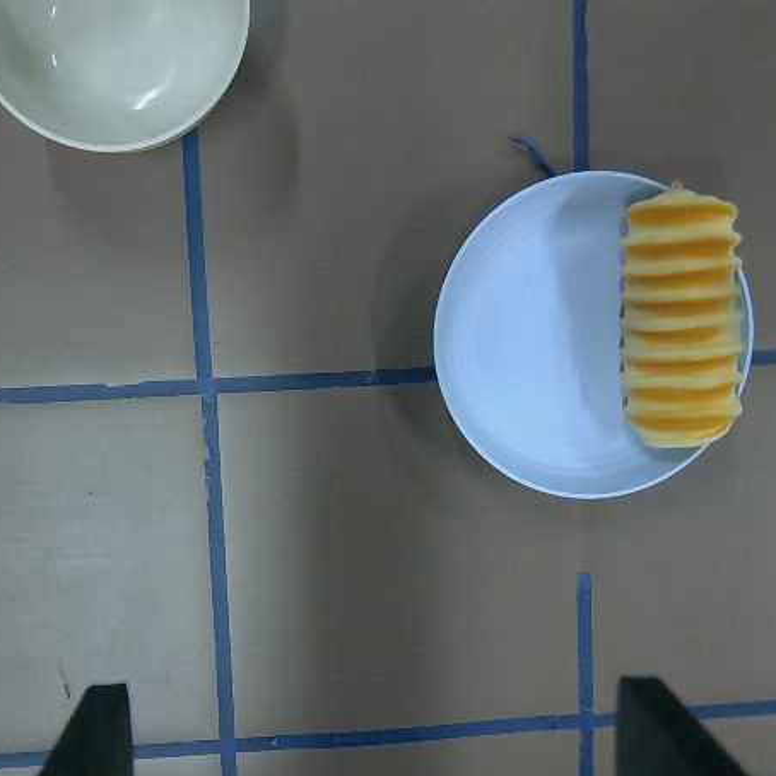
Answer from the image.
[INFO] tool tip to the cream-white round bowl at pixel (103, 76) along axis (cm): 34
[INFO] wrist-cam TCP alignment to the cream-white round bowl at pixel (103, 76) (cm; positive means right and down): [-14, -22]
